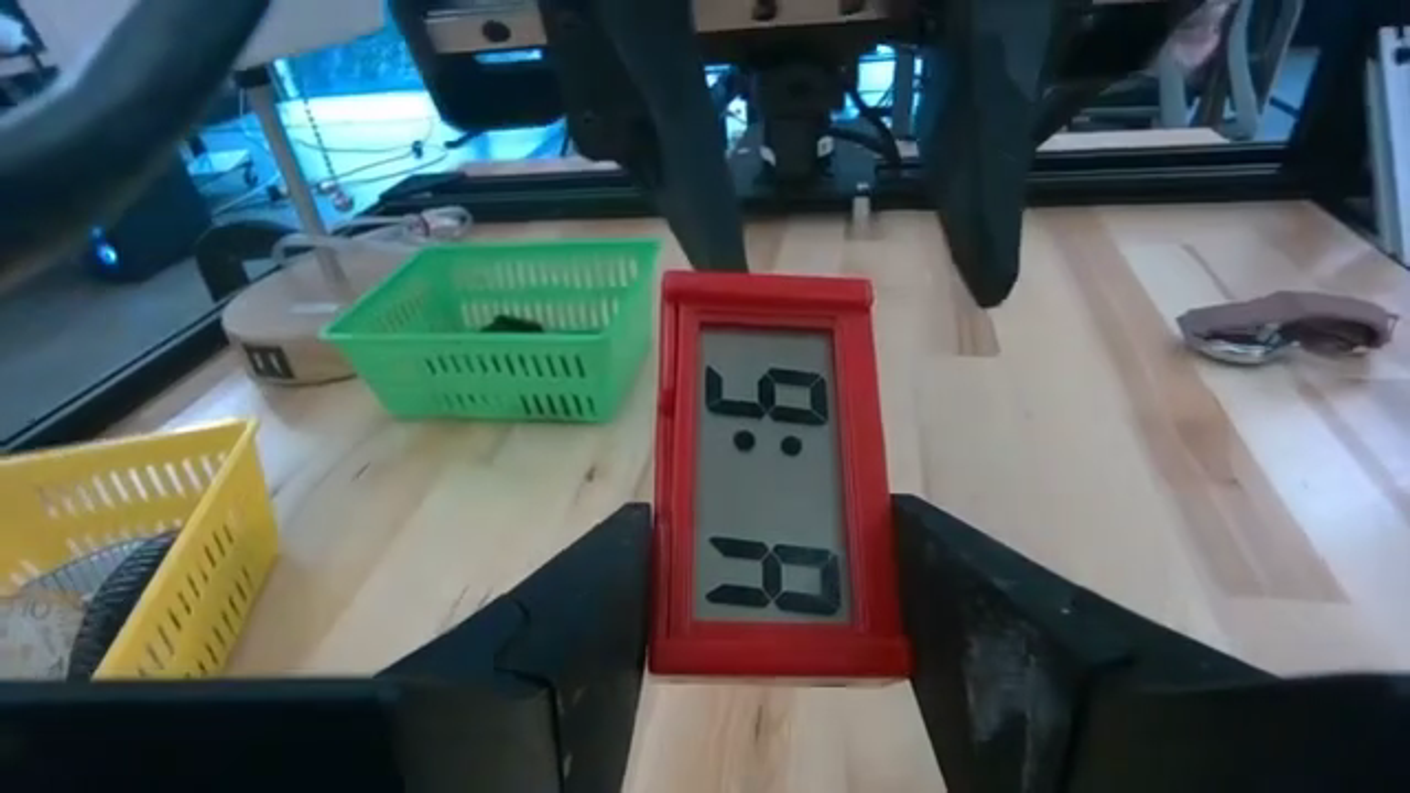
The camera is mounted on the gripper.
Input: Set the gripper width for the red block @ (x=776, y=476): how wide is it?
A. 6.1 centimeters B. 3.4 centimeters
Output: B
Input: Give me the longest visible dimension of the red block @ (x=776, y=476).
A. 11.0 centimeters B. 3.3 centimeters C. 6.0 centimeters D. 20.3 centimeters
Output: C
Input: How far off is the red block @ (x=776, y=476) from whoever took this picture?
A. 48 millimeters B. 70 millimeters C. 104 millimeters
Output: C
